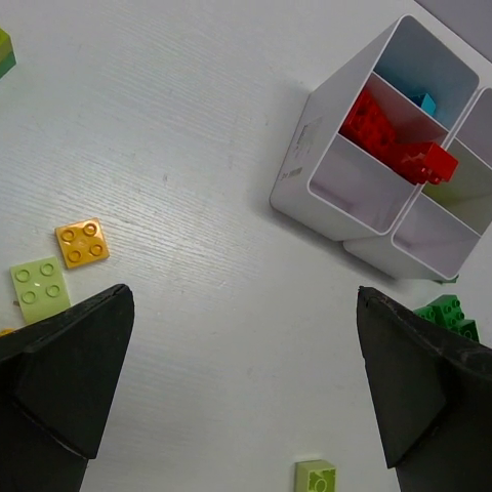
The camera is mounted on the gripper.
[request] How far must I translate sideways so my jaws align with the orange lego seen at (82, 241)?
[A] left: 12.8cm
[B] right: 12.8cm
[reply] A
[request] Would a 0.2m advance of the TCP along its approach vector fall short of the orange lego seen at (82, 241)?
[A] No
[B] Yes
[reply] A
